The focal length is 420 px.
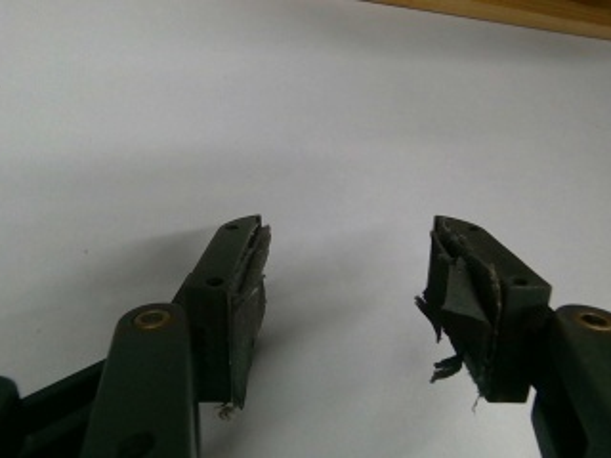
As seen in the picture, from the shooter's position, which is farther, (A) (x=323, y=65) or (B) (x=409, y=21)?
(B) (x=409, y=21)

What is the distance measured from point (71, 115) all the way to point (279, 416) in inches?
4.20

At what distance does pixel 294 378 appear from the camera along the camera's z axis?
0.12 meters

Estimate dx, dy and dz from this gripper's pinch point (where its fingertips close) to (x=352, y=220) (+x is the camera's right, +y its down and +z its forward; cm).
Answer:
(0.5, -1.1, 3.6)

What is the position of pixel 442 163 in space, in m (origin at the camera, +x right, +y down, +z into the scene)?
(0.060, -0.029, 0.181)

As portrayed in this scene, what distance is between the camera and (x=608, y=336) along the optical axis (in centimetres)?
6.4

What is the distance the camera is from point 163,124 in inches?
5.34

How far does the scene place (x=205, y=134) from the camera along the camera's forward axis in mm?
140

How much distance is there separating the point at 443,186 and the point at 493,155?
44 mm

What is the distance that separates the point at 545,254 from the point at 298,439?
14.0 cm

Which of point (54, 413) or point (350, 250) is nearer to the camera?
point (54, 413)

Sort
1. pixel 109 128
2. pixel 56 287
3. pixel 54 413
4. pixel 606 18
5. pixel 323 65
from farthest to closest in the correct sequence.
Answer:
pixel 606 18 → pixel 323 65 → pixel 109 128 → pixel 56 287 → pixel 54 413

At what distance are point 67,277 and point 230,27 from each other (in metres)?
0.11

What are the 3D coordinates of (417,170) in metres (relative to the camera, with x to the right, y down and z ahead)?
(0.047, -0.024, 0.173)

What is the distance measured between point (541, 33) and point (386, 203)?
0.22 m

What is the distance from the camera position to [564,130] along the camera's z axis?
23.6cm

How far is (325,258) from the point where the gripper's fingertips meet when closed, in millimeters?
26

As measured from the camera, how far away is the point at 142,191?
12.4 cm

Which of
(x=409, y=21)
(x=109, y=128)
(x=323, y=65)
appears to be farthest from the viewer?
(x=409, y=21)

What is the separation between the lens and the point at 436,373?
0.13 m

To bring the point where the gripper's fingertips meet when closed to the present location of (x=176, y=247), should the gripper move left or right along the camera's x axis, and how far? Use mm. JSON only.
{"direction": "left", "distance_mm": 49}

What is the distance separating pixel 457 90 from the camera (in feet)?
0.69

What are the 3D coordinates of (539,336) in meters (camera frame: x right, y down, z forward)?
(0.042, 0.019, 0.073)

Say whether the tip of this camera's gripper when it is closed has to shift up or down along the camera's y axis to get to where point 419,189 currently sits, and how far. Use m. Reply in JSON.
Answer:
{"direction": "up", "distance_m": 0.024}

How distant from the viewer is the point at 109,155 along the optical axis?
12.4cm

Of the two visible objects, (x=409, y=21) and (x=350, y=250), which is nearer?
(x=350, y=250)
